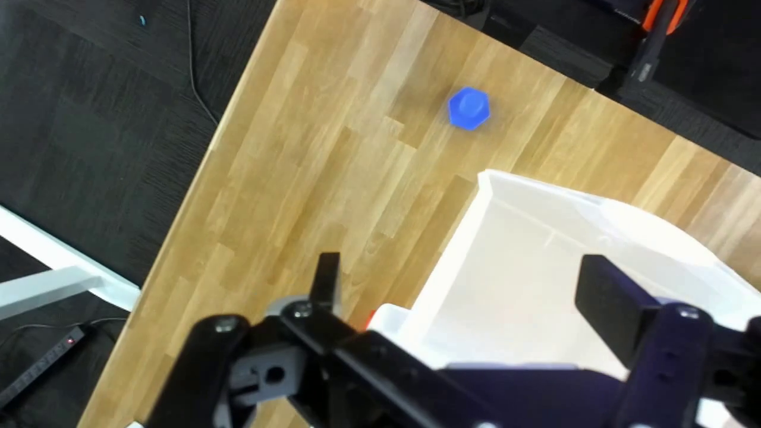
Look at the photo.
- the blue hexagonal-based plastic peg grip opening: 49 mm.
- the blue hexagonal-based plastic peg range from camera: 490 mm.
